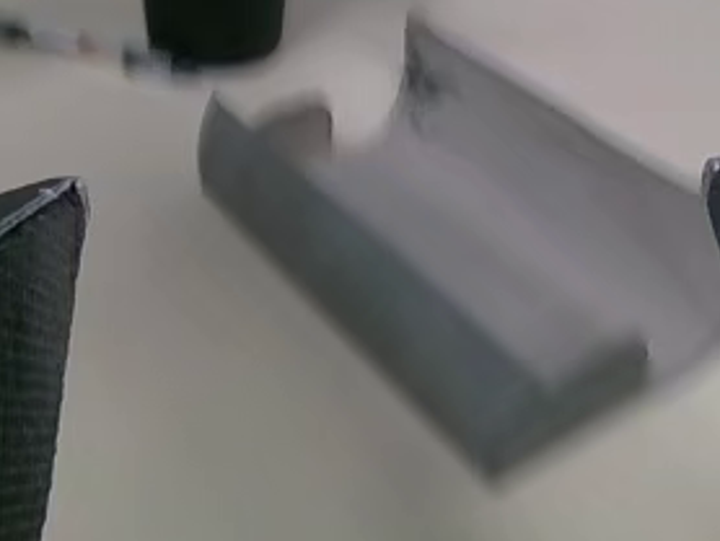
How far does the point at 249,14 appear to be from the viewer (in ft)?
1.381

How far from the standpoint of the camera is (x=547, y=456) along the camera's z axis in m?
0.275

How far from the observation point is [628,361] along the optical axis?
284 millimetres

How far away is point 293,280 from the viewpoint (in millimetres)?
324

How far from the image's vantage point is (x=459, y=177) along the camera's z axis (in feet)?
1.234

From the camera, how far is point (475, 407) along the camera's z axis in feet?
0.896

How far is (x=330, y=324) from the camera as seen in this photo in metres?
0.310

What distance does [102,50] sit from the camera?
1.456 ft
